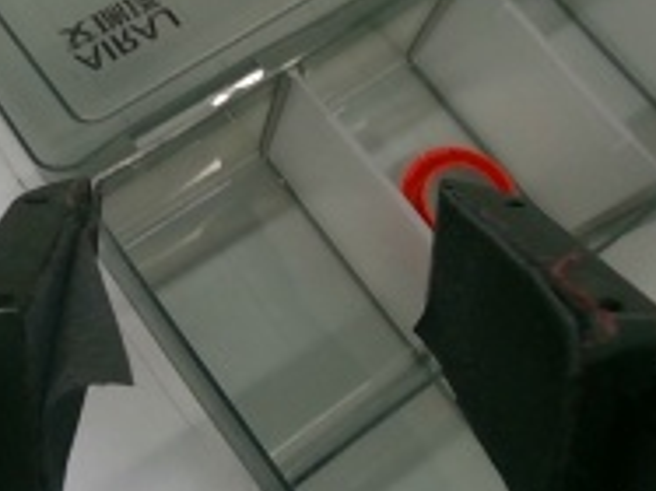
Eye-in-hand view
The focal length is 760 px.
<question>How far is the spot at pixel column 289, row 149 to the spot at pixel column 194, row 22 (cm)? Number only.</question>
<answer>5.0</answer>
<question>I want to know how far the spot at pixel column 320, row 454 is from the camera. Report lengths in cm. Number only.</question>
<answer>17.3</answer>
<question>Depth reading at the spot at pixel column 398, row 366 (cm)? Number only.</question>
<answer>18.2</answer>
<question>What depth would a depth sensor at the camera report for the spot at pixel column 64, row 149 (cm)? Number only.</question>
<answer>15.6</answer>
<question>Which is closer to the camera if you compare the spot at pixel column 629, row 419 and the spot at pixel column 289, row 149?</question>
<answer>spot at pixel column 629, row 419</answer>
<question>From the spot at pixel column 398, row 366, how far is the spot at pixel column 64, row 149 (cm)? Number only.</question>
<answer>9.0</answer>
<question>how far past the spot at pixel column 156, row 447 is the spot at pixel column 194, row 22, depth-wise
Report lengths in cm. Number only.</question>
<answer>3.0</answer>
